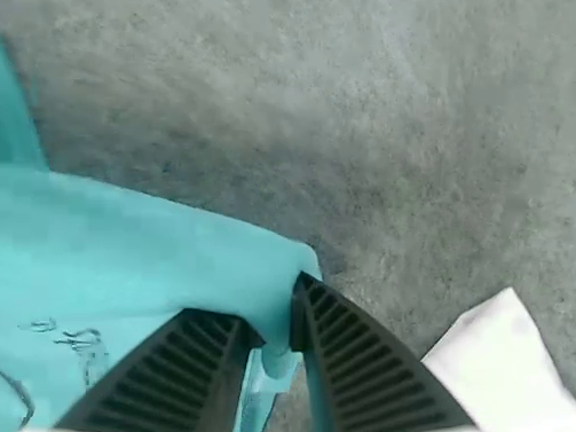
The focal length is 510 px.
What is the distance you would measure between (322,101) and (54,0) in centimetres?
15.1

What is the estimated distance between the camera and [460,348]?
0.939 feet

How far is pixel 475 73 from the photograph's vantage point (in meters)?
0.316

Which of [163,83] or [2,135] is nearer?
[2,135]

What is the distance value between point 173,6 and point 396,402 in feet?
0.849

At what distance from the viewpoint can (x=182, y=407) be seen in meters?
0.090

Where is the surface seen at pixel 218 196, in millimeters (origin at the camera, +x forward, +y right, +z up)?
(286, -38, 11)

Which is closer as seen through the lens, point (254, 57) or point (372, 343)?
point (372, 343)

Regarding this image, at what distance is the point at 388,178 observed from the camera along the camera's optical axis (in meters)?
0.303

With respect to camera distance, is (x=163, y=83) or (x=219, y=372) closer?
(x=219, y=372)

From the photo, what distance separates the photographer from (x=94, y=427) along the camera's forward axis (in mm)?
82

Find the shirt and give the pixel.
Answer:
[77,254]

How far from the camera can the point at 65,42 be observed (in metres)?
0.275

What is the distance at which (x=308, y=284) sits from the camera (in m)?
0.132

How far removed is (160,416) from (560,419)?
277mm

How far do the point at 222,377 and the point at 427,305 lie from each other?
0.227 metres

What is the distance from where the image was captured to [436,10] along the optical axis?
0.313 metres

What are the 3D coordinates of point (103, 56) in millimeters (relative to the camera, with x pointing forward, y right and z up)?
(278, -97, 85)
